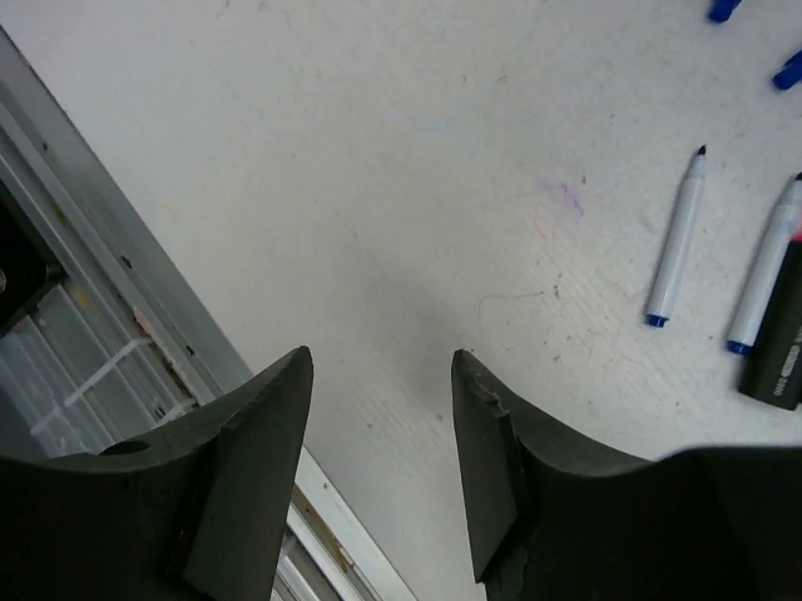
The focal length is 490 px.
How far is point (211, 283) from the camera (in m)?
0.28
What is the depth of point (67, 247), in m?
0.30
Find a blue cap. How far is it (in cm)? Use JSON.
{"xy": [742, 349], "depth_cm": 22.4}
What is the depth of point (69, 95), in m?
0.30
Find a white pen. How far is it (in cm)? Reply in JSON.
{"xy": [678, 243], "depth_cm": 23.2}
